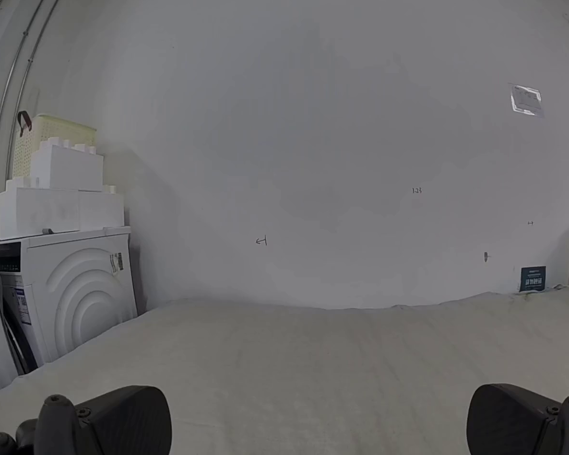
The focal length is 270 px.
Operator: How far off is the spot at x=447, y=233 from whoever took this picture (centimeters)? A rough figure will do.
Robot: About 100 cm from the camera.
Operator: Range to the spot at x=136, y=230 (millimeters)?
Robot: The depth is 1220 mm.
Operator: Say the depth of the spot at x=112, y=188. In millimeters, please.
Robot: The spot at x=112, y=188 sits about 1098 mm away.
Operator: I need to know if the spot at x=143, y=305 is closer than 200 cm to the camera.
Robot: yep
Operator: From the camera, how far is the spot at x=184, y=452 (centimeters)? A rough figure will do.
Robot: It's about 29 cm away.
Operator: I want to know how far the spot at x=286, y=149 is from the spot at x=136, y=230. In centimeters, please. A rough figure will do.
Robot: 81 cm or so.
